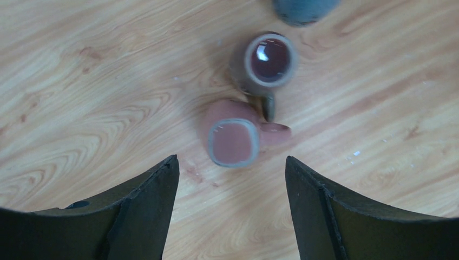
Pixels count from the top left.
[request] Suppose the gripper picks items starting from the bottom of the frame and working up. Which of the pink mug @ <235, 135> or the blue mug @ <300, 13> does it pick first?
[reply] the pink mug
[request] If the photo were rotated 90 degrees clockwise, which would be further left: the blue mug @ <300, 13> or the pink mug @ <235, 135>?
[reply] the pink mug
[request] If you counted objects on each side of the photo's vertical midline, which side's count, right or left, would leave out the blue mug @ <300, 13>?
[reply] left
